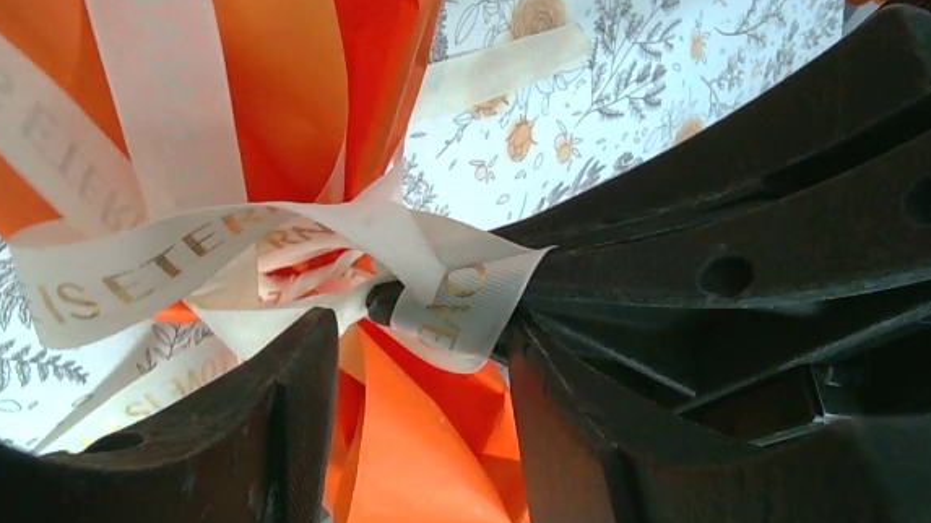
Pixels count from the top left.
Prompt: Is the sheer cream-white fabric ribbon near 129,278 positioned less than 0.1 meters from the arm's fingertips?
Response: yes

